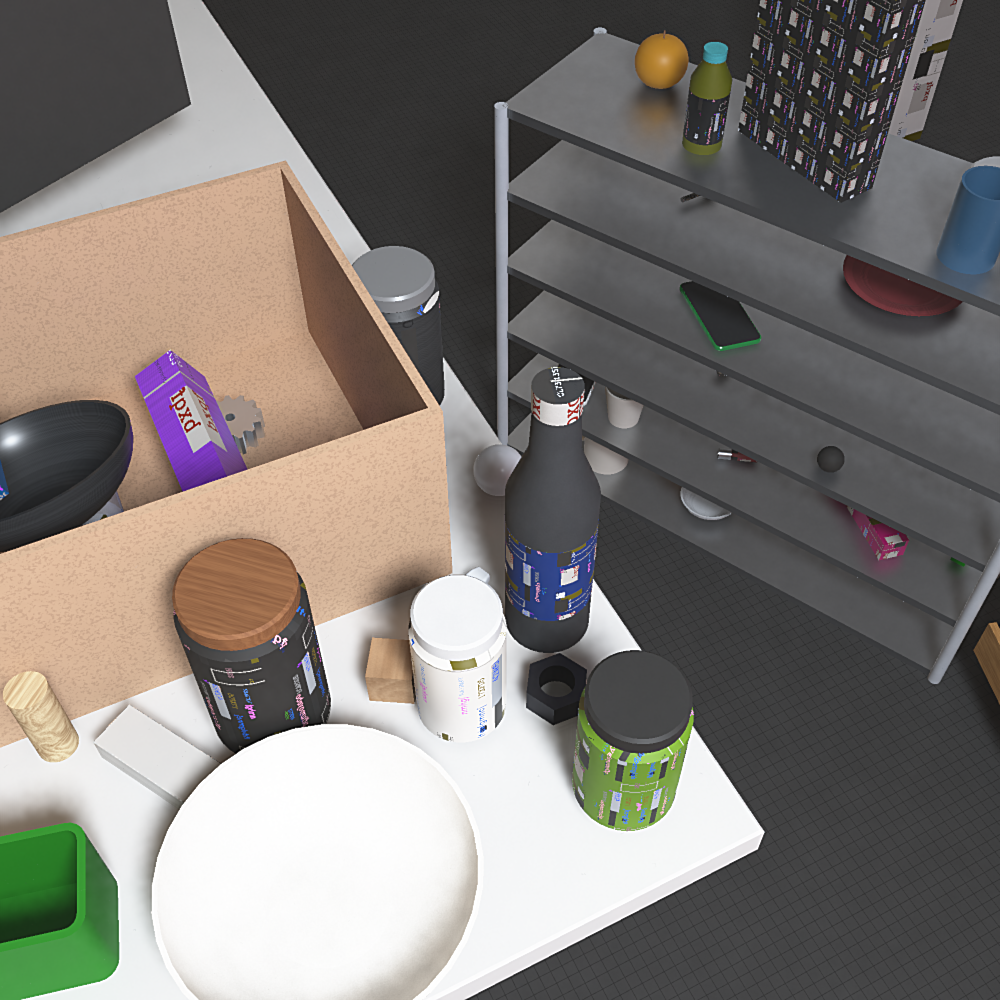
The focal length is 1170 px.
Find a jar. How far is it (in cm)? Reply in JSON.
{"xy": [631, 739], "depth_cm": 64.4}
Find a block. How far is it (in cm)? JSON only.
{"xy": [154, 756], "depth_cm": 74.1}
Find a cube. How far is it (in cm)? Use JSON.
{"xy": [390, 671], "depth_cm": 77.0}
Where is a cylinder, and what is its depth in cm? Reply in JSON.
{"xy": [41, 716], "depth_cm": 72.2}
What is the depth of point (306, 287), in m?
0.96
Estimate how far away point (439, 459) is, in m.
0.76
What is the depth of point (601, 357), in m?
1.92
